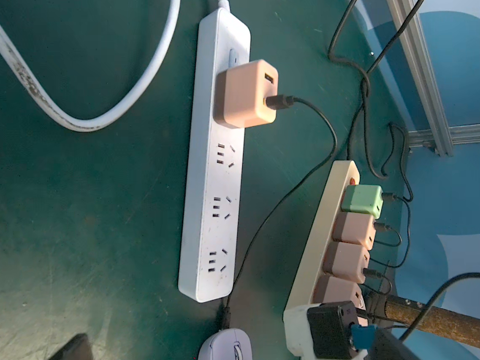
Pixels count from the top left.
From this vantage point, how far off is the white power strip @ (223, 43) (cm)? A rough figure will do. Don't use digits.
twenty-three centimetres
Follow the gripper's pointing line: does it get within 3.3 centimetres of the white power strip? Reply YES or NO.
NO
